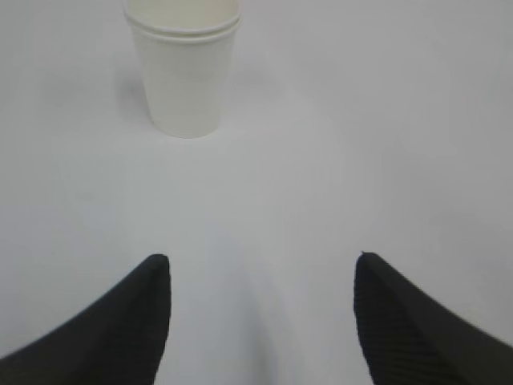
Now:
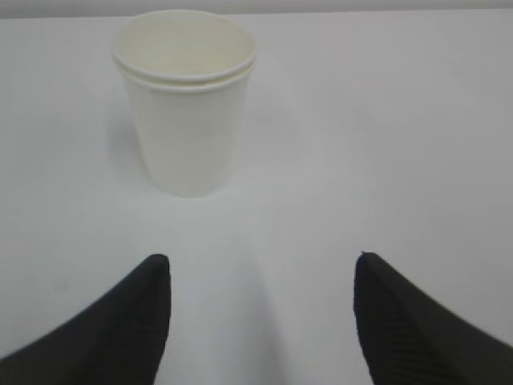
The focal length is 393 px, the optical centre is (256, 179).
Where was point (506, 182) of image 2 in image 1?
[455, 132]
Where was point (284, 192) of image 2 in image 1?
[265, 136]
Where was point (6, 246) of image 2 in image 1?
[36, 169]
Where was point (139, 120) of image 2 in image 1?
[145, 68]
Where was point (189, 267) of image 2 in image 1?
[186, 189]
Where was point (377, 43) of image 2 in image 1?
[357, 13]
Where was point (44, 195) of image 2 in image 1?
[64, 132]
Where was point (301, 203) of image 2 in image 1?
[280, 145]
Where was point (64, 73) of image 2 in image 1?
[73, 33]
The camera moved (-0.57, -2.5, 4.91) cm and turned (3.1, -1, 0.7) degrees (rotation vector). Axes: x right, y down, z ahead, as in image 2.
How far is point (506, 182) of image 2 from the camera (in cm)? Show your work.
Match in image 1: (455, 132)
Lens distortion: small
With the camera's turn undone = (455, 132) rotated by (-3.1, 1, -0.7) degrees = (462, 151)
Disparity in x = 462 − 506 = -44 px
Pixels from centre = 462 − 256 = 206 px
Depth = (focal length × move right − pixels from centre × move ahead) ÷ disparity = (393 × (-0.57) − 206 × 4.91) ÷ (-44) = (-224.01 − 1011.46) ÷ (-44) = -1235.47 ÷ (-44) = 28.1 cm
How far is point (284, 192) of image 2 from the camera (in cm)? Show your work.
Match in image 1: (265, 136)
Lens distortion: small
With the camera's turn undone = (265, 136) rotated by (-3.1, 1, -0.7) degrees = (271, 157)
Disparity in y = 157 − 192 = -35 px
Pixels from centre = 157 − 179 = -22 px
Depth = (focal length × move down − pixels from centre × move ahead) ÷ disparity = (393 × (-2.5) − (-22) × 4.91) ÷ (-35) = (-982.5 − (-108.02)) ÷ (-35) = -874.48 ÷ (-35) = 25.0 cm
